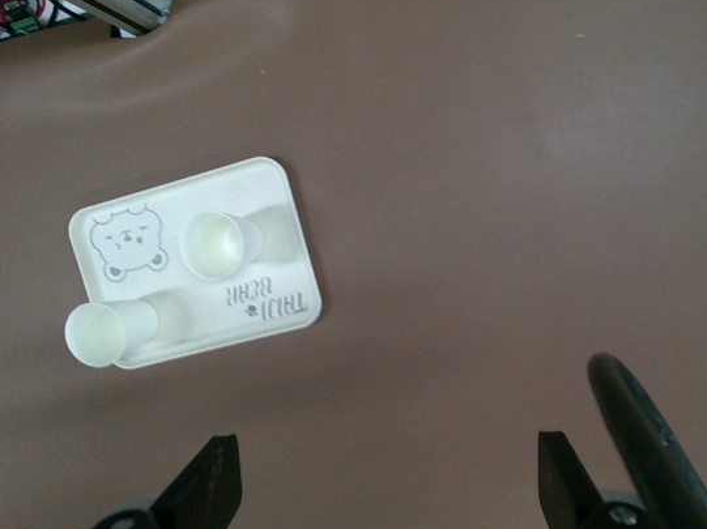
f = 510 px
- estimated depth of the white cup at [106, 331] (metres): 0.577
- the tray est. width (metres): 0.219
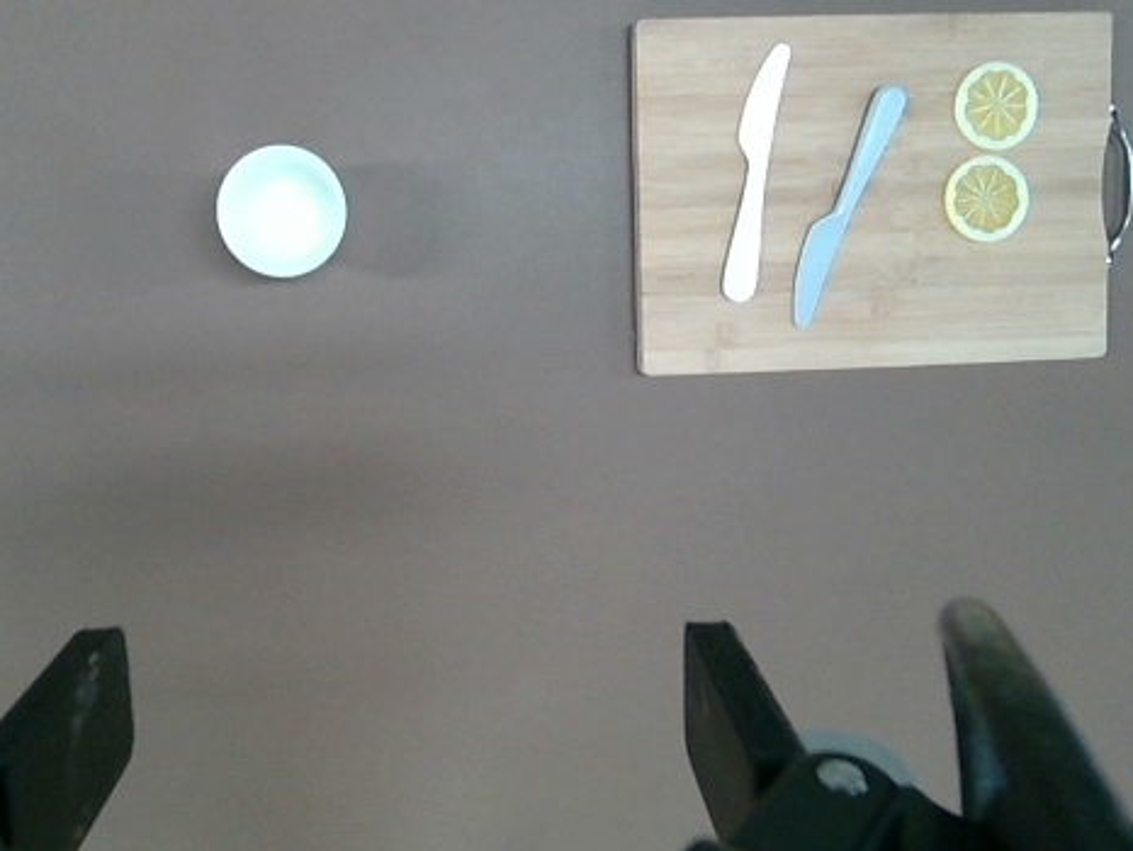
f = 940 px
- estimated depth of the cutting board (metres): 0.653
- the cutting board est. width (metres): 0.328
